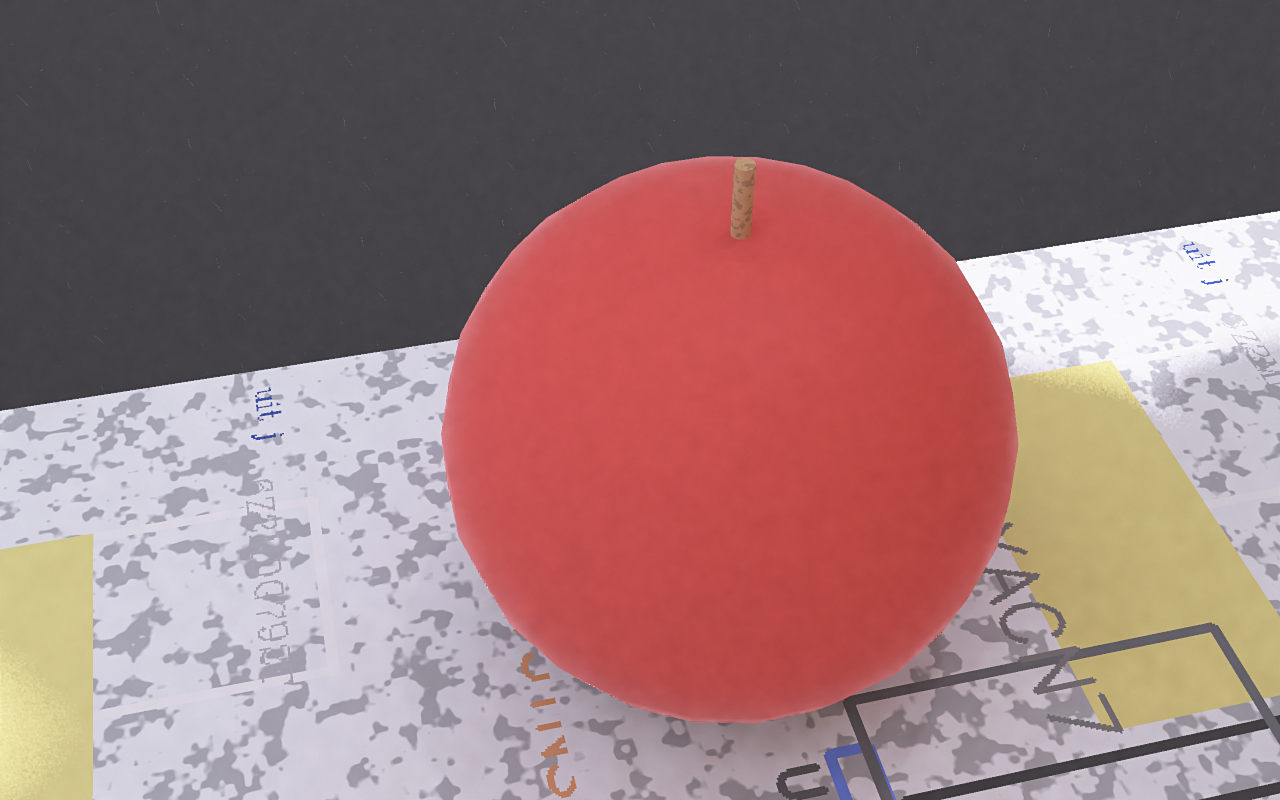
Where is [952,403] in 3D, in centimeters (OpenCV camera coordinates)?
(3.7, 0.0, 18.8)

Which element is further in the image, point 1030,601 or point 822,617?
point 1030,601

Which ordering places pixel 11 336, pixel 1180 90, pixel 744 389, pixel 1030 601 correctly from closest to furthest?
pixel 744 389, pixel 1030 601, pixel 11 336, pixel 1180 90

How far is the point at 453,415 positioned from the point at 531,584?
25 mm

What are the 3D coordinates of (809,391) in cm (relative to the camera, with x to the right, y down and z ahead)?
(1.9, -0.1, 18.0)

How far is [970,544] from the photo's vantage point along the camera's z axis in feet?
0.64

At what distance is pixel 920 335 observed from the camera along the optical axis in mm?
187

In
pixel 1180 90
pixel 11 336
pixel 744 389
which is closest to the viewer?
pixel 744 389

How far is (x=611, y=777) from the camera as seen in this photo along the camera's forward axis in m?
0.22

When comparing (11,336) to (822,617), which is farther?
(11,336)

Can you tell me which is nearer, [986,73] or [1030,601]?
[1030,601]

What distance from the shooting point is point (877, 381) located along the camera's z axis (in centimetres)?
18.2

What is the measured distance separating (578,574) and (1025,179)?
61.8cm

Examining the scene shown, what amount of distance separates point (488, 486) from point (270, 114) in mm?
479

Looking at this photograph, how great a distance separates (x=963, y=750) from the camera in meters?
0.22

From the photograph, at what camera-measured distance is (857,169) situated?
2.396 ft

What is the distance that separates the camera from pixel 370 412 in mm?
268

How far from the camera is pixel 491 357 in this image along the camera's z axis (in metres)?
0.19

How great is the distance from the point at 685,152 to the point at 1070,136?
0.622 ft

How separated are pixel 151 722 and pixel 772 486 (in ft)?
0.34

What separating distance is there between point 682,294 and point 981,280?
124mm

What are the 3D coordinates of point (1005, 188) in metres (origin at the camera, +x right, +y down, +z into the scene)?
(0.175, -0.101, 0.761)

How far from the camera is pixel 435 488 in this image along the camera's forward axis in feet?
0.84
